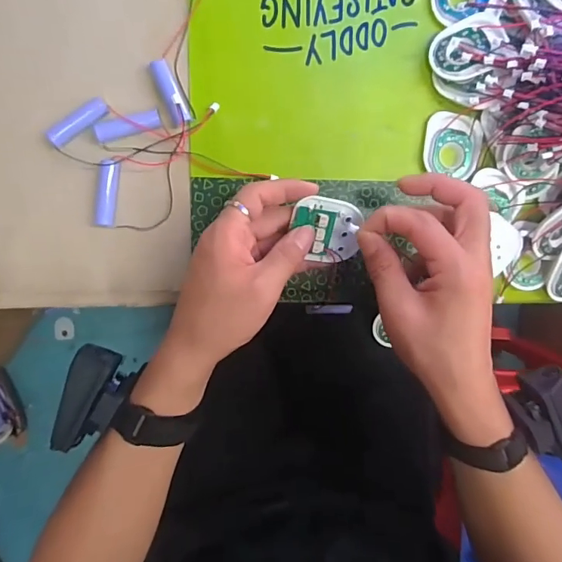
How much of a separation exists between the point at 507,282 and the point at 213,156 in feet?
0.89

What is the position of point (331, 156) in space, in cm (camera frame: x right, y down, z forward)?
(4.2, -10.3, 37.2)

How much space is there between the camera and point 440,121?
368 millimetres

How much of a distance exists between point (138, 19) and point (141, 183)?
12.8 centimetres

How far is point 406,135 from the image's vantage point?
379 mm

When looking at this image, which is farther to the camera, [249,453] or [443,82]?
[249,453]

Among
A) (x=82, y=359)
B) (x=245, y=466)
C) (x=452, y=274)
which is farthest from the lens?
(x=245, y=466)

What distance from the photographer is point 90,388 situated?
1.010ft

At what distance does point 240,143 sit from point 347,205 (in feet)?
0.33

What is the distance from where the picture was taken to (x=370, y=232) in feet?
1.04

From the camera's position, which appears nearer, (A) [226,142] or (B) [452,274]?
(B) [452,274]

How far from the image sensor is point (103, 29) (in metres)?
0.35

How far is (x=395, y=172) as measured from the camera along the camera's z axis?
1.244 feet

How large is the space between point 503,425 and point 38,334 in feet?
3.43

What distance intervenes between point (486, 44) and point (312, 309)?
0.26 metres

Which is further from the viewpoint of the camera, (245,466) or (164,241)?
(245,466)

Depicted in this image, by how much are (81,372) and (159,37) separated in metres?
0.26

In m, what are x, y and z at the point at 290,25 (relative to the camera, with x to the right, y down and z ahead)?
(0.008, -0.204, 0.359)

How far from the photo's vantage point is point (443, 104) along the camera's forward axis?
37.9 cm

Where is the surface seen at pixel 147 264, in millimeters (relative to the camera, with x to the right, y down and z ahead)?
(-108, -14, 365)

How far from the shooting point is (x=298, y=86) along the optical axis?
363 millimetres

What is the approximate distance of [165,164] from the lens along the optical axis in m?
0.35

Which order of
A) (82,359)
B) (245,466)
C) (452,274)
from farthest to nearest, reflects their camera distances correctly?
(245,466)
(82,359)
(452,274)
